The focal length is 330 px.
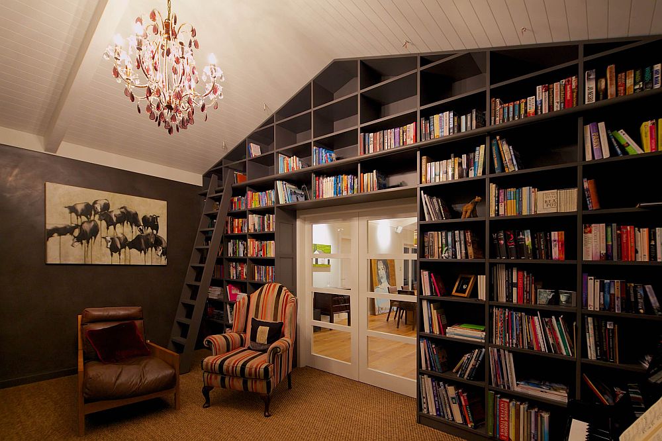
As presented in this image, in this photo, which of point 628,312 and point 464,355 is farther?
point 464,355

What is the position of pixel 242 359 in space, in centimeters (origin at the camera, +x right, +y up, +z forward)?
(-84, -132, 316)

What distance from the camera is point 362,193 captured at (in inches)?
136

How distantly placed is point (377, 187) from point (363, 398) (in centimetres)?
214

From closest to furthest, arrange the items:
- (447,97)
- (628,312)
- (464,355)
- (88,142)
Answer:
(628,312), (464,355), (447,97), (88,142)

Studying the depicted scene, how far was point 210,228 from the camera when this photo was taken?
15.9 ft

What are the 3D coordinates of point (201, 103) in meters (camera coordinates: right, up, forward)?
(-0.95, 0.86, 2.45)

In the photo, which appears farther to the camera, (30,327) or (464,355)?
(30,327)

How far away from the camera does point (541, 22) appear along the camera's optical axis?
2.20 metres

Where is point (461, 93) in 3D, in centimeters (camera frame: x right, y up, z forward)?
(124, 121, 316)

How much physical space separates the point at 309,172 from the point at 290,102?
0.99 m

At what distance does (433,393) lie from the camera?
9.33 feet

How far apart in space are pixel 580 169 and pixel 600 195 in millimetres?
330

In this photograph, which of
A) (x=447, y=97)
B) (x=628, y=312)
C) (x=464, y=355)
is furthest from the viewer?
(x=447, y=97)

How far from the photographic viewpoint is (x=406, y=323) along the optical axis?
3498 mm

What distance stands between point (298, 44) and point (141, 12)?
1.39 m

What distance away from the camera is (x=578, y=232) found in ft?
7.34

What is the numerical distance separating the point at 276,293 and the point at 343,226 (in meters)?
1.13

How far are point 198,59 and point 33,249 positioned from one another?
9.32ft

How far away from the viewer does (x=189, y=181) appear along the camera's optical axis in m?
5.40

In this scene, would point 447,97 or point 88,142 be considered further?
point 88,142

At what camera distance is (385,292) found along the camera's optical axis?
12.0 feet

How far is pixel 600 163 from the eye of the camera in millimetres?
2186
